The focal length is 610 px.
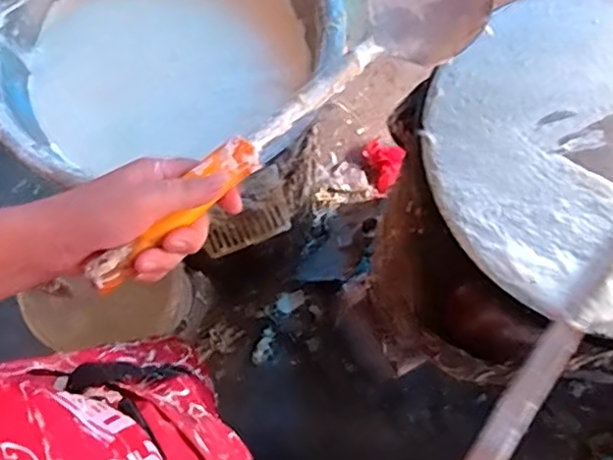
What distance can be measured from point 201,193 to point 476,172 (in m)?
0.301

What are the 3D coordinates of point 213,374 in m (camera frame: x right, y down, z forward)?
(-0.209, 0.325, 1.344)

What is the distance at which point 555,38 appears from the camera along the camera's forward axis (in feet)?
2.138

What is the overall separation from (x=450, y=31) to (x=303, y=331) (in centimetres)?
96.3

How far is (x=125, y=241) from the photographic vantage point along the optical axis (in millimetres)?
388

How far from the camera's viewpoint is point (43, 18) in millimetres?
918

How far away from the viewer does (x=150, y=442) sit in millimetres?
385

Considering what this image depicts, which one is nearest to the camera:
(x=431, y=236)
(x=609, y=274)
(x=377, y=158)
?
(x=609, y=274)

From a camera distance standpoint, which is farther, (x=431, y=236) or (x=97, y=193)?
(x=431, y=236)

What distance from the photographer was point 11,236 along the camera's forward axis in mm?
363

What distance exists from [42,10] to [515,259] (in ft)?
2.547

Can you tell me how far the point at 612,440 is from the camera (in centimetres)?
134.4

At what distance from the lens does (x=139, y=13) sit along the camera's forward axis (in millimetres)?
903

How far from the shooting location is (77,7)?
93.9cm

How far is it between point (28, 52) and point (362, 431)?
1034mm

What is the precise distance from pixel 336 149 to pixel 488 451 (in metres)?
1.094

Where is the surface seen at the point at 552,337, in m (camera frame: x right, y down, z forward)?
(0.207, 0.091, 0.524)

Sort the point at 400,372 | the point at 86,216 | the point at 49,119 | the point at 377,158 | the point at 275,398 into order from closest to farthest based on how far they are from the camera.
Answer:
the point at 86,216 → the point at 49,119 → the point at 400,372 → the point at 275,398 → the point at 377,158

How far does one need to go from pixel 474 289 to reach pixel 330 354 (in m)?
0.776

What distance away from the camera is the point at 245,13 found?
889 mm

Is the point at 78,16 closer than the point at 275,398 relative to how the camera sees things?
Yes

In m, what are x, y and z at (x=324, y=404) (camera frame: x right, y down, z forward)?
(0.038, 0.377, 1.308)

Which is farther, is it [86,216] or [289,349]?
[289,349]
